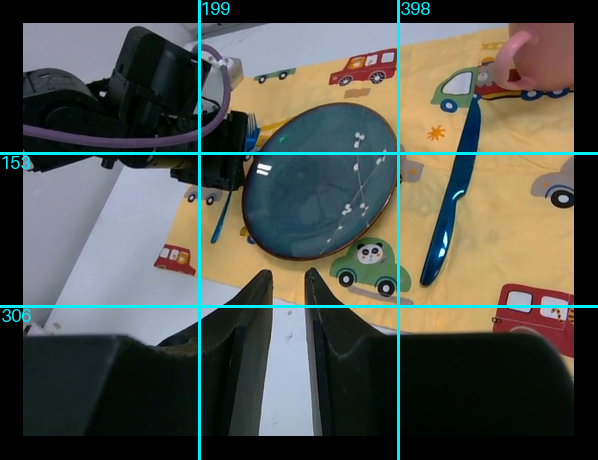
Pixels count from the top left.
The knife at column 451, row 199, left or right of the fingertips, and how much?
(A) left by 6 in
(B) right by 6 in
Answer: (B) right by 6 in
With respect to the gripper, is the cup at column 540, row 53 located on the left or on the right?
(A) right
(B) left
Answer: (A) right
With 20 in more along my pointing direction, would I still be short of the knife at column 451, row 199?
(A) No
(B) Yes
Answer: (A) No
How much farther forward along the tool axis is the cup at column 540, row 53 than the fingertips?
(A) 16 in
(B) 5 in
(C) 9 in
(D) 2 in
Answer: (C) 9 in
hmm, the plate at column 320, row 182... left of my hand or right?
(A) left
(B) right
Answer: (B) right
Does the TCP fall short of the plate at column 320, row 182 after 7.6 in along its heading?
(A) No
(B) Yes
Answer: (B) Yes
